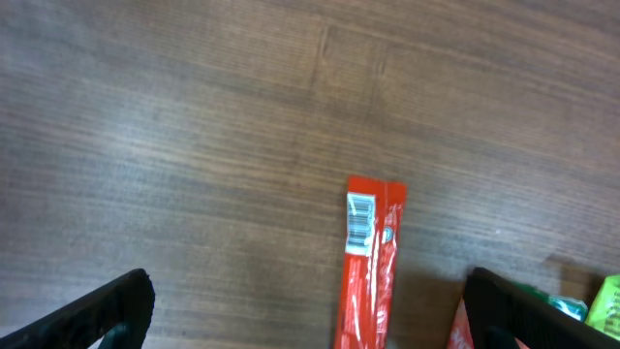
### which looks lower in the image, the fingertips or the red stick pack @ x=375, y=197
The fingertips

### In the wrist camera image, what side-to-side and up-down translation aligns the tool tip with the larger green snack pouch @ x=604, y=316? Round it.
Right 7 inches, then down 4 inches

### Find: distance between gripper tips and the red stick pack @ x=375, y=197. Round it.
4 inches

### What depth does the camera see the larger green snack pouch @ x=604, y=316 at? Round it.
8 inches

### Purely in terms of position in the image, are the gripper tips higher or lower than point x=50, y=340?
Higher

